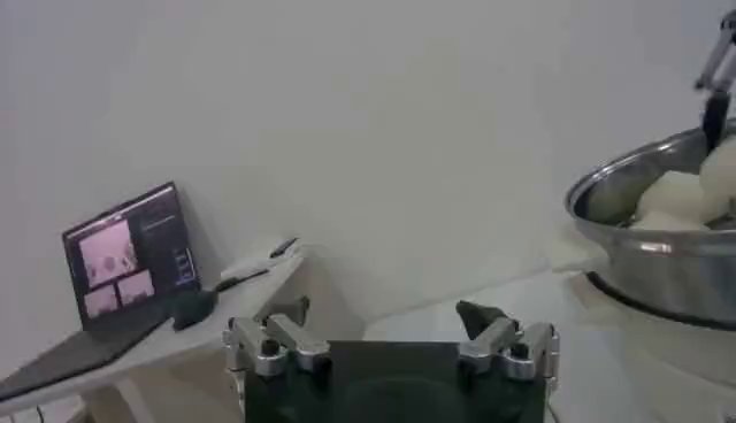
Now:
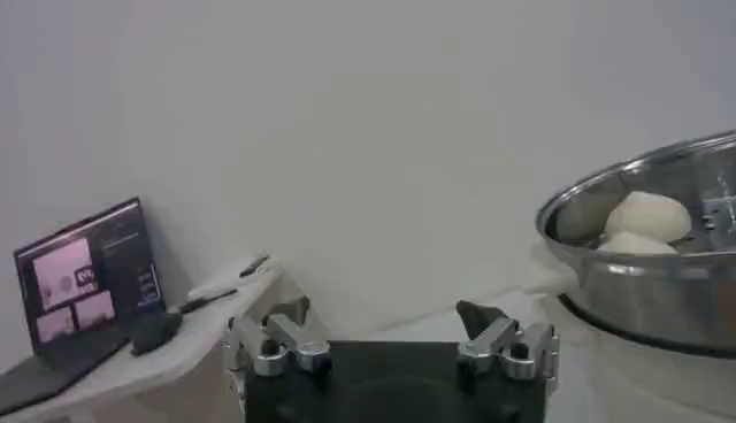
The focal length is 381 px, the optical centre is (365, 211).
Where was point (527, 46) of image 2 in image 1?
[558, 24]
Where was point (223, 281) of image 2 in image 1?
[255, 261]
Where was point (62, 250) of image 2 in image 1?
[105, 231]
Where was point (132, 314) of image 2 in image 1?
[170, 292]
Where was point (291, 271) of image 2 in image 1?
[319, 253]
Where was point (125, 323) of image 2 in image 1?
[164, 301]
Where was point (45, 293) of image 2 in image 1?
[90, 272]
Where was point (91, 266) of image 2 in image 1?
[132, 246]
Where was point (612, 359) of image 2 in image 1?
[640, 337]
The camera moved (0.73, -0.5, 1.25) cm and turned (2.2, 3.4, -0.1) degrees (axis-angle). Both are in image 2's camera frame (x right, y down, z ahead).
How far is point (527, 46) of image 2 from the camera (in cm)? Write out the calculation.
Same point in image 1: (558, 24)
Lens distortion: small
Without the rotation = (558, 24) rotated by (-2.2, -3.4, 0.1) degrees = (528, 47)
Disparity in x = 528 - 527 = 1 px, too small to triangulate
Estimated depth ~ 62.4 cm
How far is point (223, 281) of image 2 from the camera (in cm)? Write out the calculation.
Same point in image 1: (255, 261)
Lens distortion: small
Without the rotation = (255, 261) rotated by (-2.2, -3.4, 0.1) degrees = (229, 277)
Disparity in x = 229 - 223 = 6 px, too small to triangulate
Estimated depth ~ 75.6 cm
